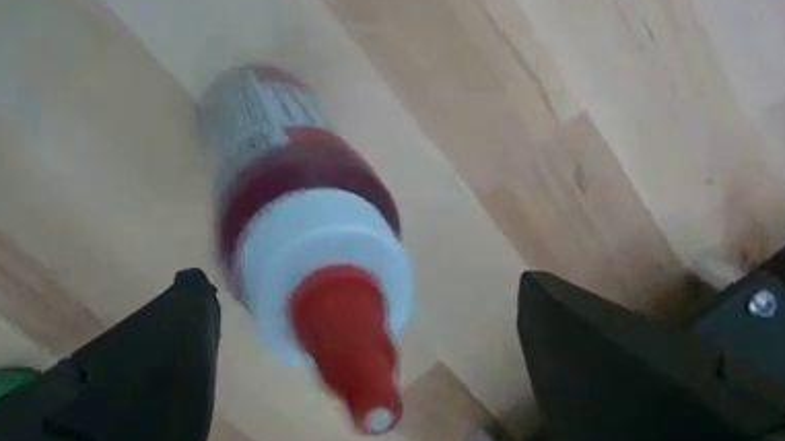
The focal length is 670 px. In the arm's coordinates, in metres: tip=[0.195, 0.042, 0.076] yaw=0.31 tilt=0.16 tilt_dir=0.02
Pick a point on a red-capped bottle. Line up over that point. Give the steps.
Red-capped bottle: pixel (303, 252)
Where the gripper would land: (371, 295)
Error right in the image ~ -0.012 m
Error up in the image ~ 0.010 m
Image right, in the arm's axes = (cos(yaw), sin(yaw)) = (cos(0.31), sin(0.31)) = (0.952, 0.305)
Image up, in the arm's axes = (-sin(yaw), cos(yaw)) = (-0.305, 0.952)
Move = error right * image right + error up * image up = -0.012 * (0.952, 0.305) + 0.010 * (-0.305, 0.952) = (-0.014, 0.006) m
Target = tip + move = (0.195, 0.042) + (-0.014, 0.006) = (0.181, 0.048) m
Distance to move = sqrt((-0.014)**2 + 0.006**2) = 0.015 m
Lined up before moving (within 0.02 m)? 0.015 < 0.02, so yes
